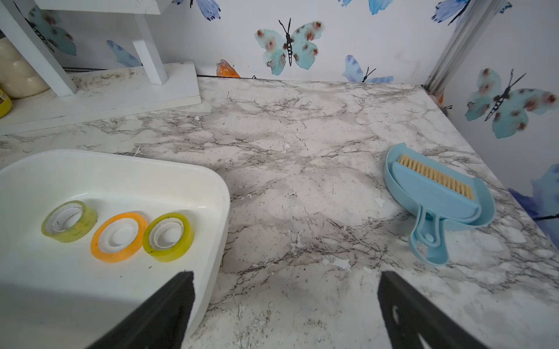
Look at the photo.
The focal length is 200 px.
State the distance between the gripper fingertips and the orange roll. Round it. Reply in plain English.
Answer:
The orange roll is 23 cm away.
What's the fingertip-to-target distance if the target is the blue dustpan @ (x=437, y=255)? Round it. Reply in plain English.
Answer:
approx 20 cm
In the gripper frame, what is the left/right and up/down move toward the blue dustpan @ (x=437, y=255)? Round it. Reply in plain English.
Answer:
Move 16 cm right and 7 cm down.
